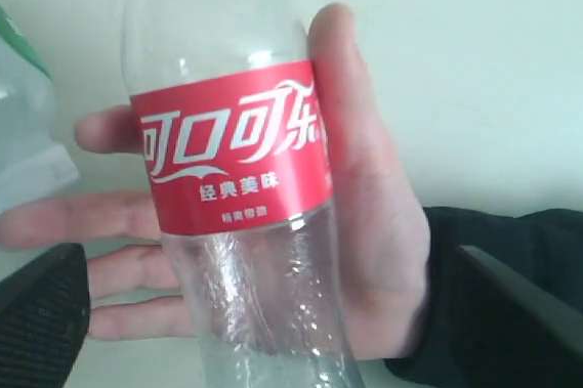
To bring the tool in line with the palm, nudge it right.
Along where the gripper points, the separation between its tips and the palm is 65 millimeters.
